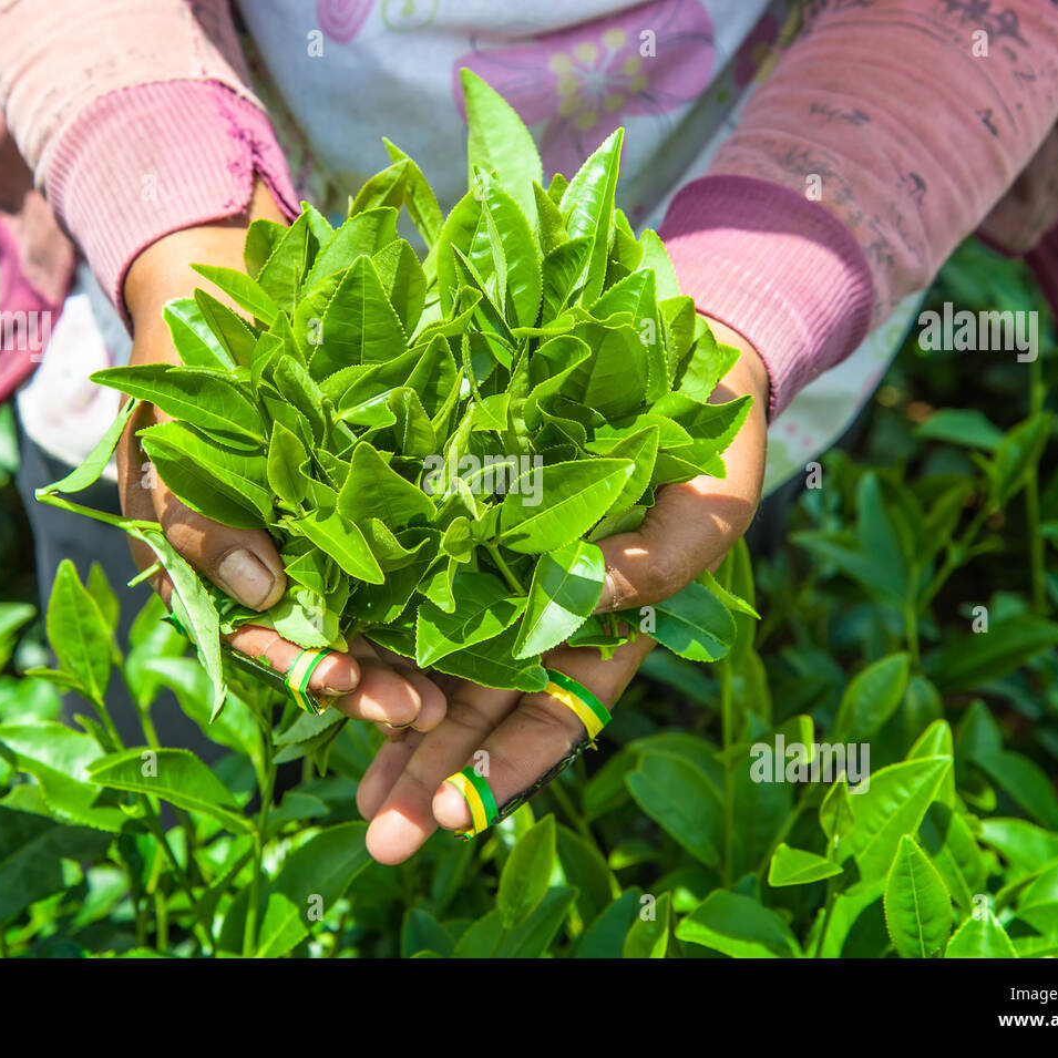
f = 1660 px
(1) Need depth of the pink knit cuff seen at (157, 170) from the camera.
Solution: Approx. 63.3 cm.
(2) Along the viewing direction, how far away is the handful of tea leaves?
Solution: Approx. 53.1 cm.
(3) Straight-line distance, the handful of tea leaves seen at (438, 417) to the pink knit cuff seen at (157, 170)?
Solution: Approx. 18.1 cm.
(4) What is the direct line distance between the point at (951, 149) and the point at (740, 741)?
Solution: Approx. 26.0 cm.
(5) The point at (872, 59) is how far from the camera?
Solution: Approx. 67.6 cm.
